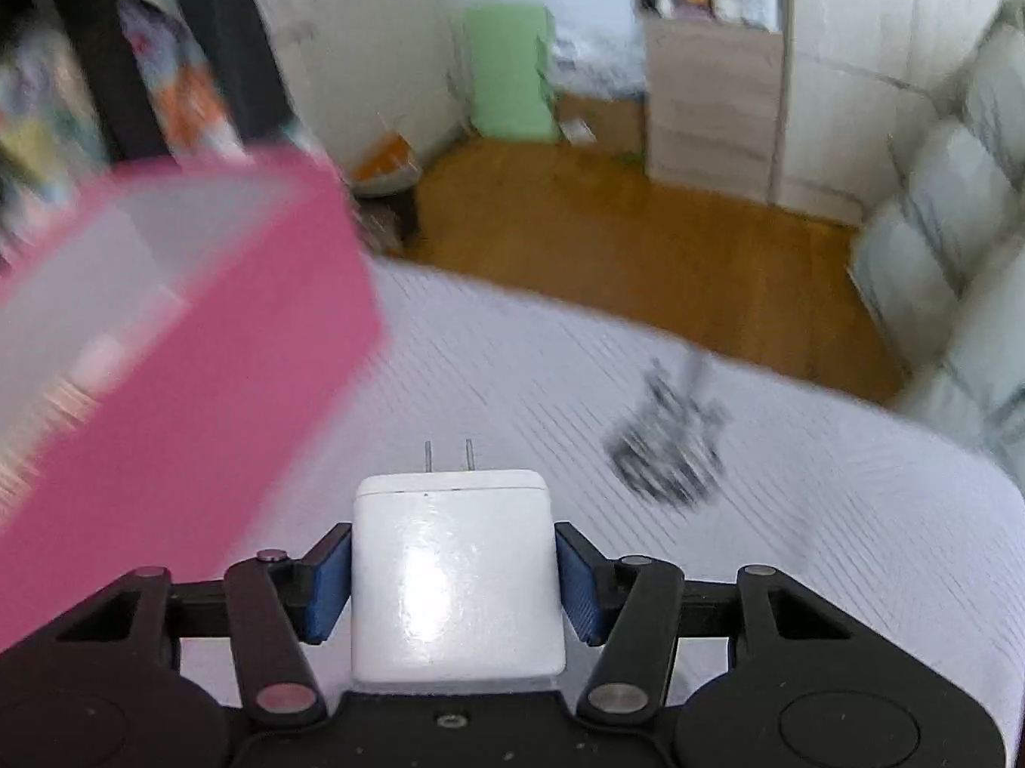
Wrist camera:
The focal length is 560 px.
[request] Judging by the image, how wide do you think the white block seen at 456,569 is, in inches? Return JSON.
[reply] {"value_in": 1.8}
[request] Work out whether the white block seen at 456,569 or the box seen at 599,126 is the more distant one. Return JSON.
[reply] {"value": "box"}
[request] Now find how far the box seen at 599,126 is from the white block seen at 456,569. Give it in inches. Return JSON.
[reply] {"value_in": 83.5}
